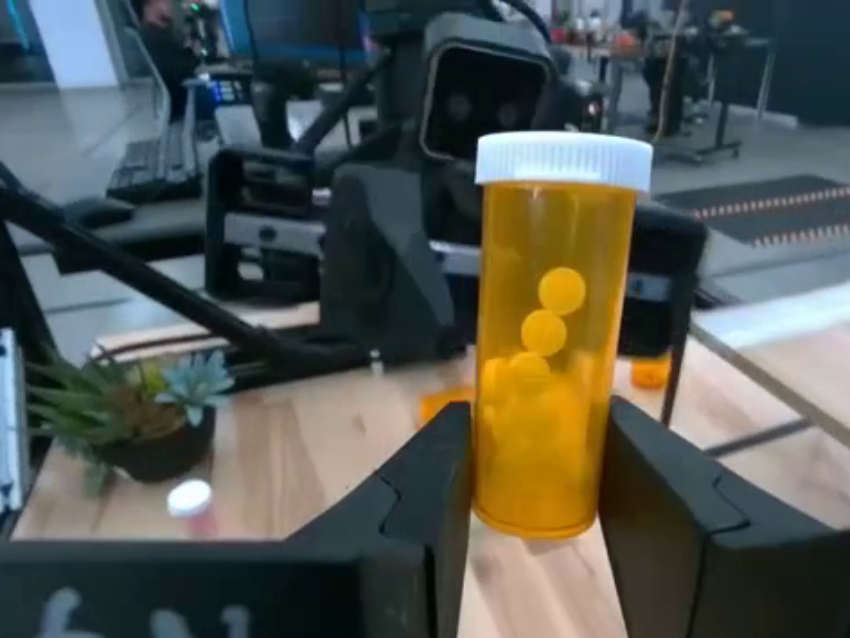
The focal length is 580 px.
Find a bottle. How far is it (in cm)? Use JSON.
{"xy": [565, 180], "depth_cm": 8.4}
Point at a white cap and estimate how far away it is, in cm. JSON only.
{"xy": [538, 155], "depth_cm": 8.4}
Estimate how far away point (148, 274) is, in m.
0.514
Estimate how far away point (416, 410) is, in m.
0.567
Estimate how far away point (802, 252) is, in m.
2.893
